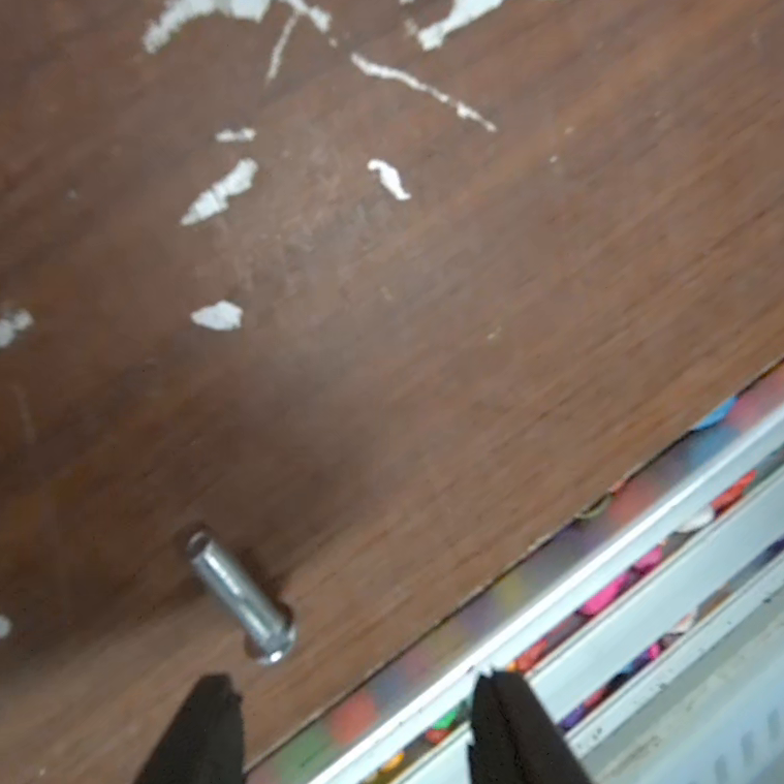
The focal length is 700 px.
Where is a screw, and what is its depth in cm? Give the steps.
Location: (268, 622)
Edge pixels: (199, 529), (285, 656)
Apparent size = √((285 - 199)² + (656 - 529)²) = 153 px
Actual size ≈ 2.5 cm
Distance = focal length × actual size / apparent size = 700 × 2.5 / 153 = 11.4 cm
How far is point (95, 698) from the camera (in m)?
0.108
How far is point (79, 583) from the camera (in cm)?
10.0
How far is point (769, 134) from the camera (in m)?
0.129
